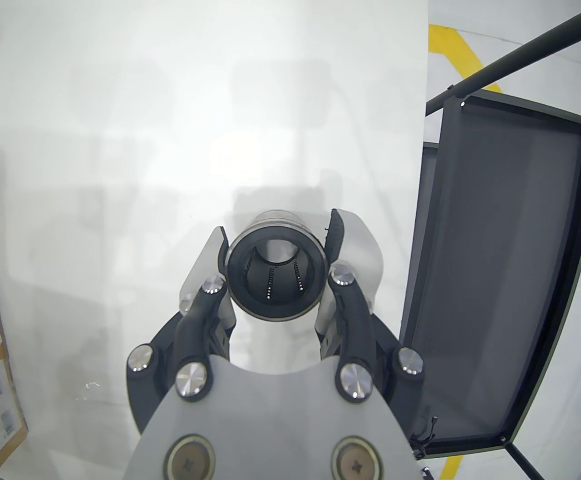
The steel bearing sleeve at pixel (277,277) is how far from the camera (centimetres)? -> 13 centimetres
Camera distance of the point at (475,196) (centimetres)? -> 38 centimetres
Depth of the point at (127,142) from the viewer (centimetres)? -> 15 centimetres
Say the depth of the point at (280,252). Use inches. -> 6 inches
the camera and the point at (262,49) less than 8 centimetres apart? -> no
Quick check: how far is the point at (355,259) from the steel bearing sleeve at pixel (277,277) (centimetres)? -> 6 centimetres
